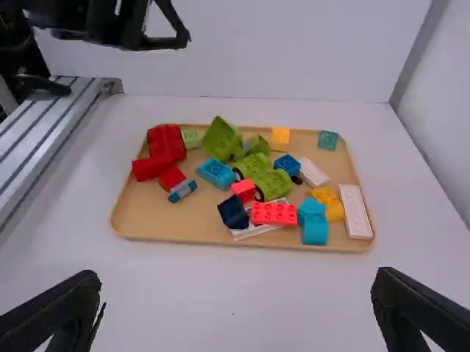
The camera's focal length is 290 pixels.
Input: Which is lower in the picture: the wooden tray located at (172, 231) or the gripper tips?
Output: In the picture, the gripper tips appear lower than the wooden tray located at (172, 231).
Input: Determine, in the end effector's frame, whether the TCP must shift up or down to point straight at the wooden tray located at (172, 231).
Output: For pointing at the wooden tray located at (172, 231), the required vertical shift in the gripper frame is down.
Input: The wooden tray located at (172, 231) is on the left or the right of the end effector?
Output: To bring the tool in line with the wooden tray located at (172, 231), nudge it left.
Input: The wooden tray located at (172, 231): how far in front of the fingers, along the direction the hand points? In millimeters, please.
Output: Along the tool axis, the wooden tray located at (172, 231) sits beyond the tool tip by 265mm.
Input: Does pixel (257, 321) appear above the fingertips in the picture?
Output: No.
